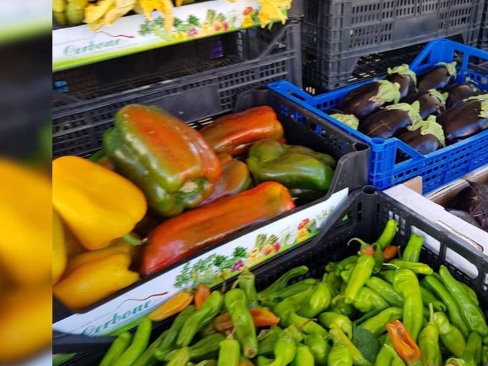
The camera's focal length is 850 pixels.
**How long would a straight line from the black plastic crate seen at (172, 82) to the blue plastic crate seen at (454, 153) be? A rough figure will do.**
Close to 63 centimeters.

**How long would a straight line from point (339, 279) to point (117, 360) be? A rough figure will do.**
Close to 44 centimeters.

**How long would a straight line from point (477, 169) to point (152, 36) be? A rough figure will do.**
Close to 78 centimeters.

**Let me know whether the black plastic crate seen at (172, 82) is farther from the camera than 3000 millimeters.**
no

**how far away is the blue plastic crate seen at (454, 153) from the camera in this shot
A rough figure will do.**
Close to 186 centimeters.

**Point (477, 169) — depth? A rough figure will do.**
About 193 centimeters.

